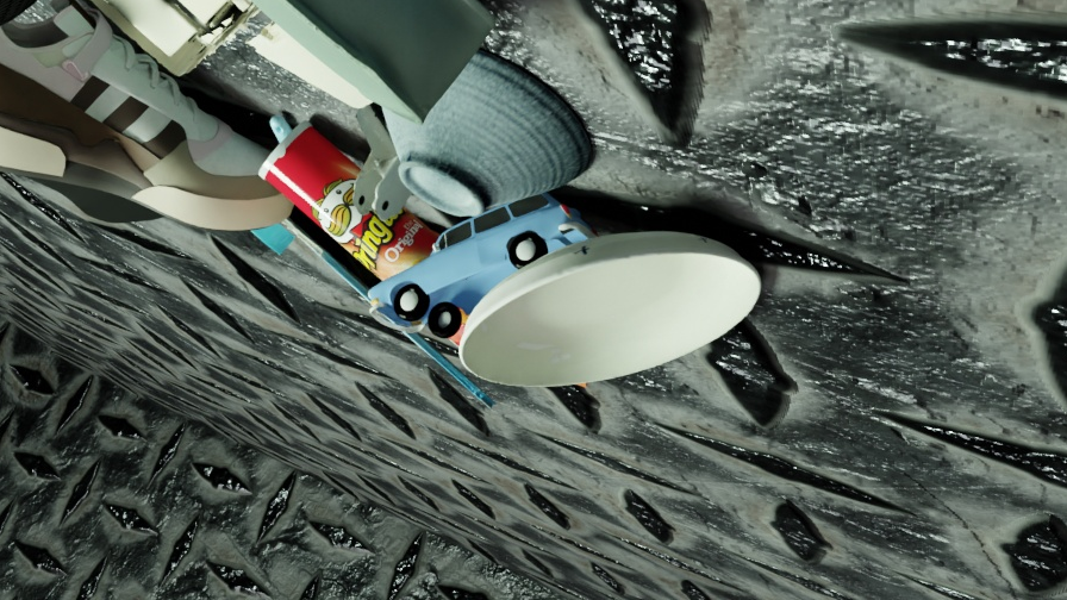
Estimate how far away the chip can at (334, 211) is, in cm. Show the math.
Opposite edges: (269, 121), (428, 256)
Real size parallel to the image plane ≈ 14.6 cm
Apparent size = √((428 - 269)² + (256 - 121)²) = 209 px
Focal length ≈ 1090 px
Depth = focal length × real size / apparent size = 1090 × 14.6 / 209 = 76.1 cm
